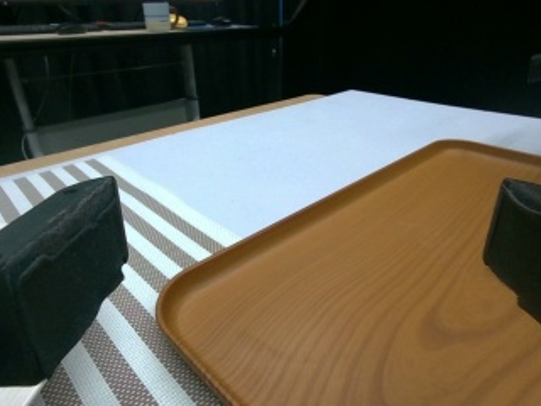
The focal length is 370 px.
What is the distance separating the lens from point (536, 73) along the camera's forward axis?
0.364 metres

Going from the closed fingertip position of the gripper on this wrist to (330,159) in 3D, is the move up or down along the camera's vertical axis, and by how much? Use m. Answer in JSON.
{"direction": "up", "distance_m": 0.043}

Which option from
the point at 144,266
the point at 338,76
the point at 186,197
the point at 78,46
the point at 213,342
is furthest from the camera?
the point at 338,76

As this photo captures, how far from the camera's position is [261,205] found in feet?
1.024

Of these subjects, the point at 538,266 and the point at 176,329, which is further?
the point at 176,329

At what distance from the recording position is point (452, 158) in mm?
392

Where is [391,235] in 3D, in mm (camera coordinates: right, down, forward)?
(86, 23, 259)

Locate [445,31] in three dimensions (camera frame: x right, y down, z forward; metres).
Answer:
(0.422, -0.414, 0.870)

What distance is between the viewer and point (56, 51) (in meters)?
0.980

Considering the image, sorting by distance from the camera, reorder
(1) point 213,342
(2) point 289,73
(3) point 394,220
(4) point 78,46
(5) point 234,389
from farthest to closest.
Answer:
(2) point 289,73, (4) point 78,46, (3) point 394,220, (1) point 213,342, (5) point 234,389

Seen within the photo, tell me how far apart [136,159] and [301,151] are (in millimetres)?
187

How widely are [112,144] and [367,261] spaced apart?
1.220 feet

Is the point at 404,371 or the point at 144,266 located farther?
the point at 144,266

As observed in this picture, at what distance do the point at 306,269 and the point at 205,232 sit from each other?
0.088 m

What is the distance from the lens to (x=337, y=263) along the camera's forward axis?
0.763ft

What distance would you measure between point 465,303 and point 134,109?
4.592 ft

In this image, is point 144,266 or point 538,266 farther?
point 144,266

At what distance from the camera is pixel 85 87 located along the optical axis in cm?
123.6

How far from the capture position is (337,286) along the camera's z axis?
21.3 centimetres

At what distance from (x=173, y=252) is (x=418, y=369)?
165mm

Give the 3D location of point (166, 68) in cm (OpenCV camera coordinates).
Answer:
(-40.4, -52.2, 143.3)

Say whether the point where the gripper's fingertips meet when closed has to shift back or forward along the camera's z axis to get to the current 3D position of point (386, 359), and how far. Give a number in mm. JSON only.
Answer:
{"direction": "forward", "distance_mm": 61}

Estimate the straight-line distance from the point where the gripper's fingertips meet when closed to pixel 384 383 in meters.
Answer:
0.106

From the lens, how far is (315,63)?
1363 mm

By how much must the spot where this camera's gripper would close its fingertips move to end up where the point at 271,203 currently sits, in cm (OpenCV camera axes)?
(-0.6, 0.5, 20.6)

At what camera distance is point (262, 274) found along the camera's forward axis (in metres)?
0.224

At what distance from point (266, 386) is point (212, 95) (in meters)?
1.628
